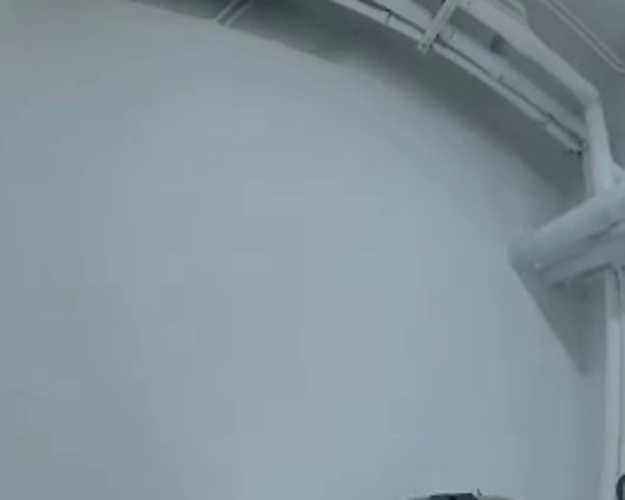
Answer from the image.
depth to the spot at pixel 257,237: 117.5 cm
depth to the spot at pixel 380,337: 110.8 cm
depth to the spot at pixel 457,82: 175.7 cm
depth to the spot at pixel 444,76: 175.0 cm
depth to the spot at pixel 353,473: 91.2 cm
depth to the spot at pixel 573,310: 132.8 cm
